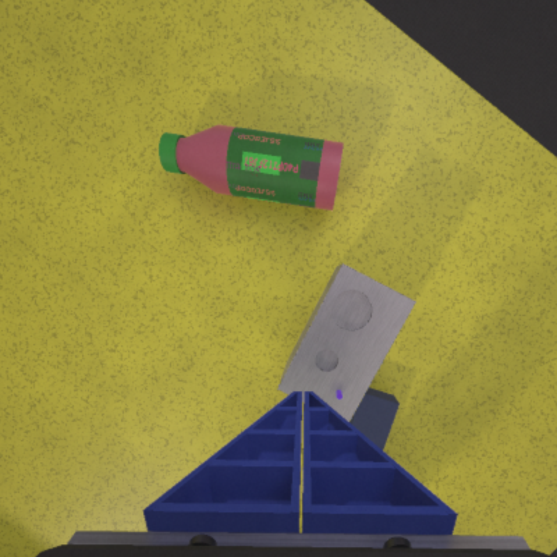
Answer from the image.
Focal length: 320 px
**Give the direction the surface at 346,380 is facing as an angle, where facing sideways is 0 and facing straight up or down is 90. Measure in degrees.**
roughly 90 degrees

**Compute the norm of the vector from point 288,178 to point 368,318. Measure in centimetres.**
roughly 12.1cm

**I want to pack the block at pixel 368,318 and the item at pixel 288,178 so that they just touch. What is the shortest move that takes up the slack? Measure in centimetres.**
roughly 4.6cm

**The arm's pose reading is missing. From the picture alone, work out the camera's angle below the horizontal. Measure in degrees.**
roughly 83 degrees

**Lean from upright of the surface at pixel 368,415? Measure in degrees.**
roughly 90 degrees

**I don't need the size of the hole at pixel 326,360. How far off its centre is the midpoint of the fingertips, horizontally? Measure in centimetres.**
roughly 2.1cm

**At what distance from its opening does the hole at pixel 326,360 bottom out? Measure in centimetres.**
roughly 0.5cm

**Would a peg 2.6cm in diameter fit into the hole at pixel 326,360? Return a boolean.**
false

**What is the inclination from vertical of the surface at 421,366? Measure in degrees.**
roughly 90 degrees

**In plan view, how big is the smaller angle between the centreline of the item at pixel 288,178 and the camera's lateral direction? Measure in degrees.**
roughly 8 degrees

